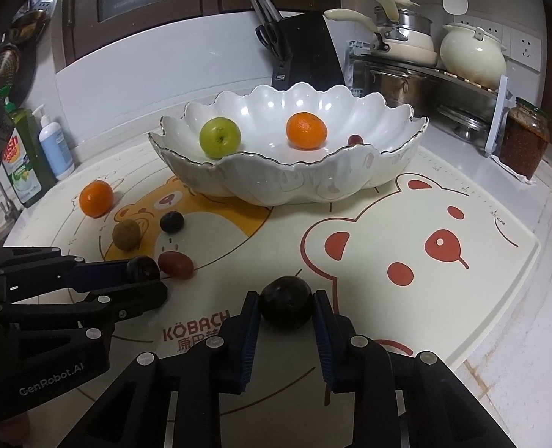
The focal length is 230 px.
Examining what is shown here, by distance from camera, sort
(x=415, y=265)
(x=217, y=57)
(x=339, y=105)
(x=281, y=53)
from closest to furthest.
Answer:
(x=415, y=265), (x=339, y=105), (x=281, y=53), (x=217, y=57)

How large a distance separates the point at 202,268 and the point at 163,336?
2.19 inches

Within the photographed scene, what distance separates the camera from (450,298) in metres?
0.119

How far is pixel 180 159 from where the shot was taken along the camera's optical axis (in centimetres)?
14.0

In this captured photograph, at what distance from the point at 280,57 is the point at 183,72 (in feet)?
0.712

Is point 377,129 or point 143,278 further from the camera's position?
point 377,129

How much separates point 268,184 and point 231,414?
0.424ft

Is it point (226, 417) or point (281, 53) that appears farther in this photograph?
point (281, 53)

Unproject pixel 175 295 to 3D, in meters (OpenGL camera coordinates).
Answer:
(-0.067, -0.047, -0.140)

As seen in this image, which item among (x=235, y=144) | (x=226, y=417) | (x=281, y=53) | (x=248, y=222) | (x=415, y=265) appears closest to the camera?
(x=226, y=417)

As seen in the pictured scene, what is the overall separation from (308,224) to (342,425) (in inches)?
5.63

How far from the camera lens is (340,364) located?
67 millimetres

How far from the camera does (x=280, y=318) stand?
10.9 cm

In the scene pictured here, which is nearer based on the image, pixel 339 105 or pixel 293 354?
pixel 293 354

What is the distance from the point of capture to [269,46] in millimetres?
391

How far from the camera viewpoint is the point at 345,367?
0.215 ft

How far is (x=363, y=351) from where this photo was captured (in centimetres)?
6.8

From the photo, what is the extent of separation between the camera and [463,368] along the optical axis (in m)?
0.082

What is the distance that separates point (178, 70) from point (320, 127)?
39.5 centimetres

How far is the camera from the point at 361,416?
4.1 cm

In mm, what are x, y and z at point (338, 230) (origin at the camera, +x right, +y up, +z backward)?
(48, -5, -176)

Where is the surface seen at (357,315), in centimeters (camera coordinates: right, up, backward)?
(4.7, -5.3, -12.2)

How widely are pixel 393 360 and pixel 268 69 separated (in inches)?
23.88
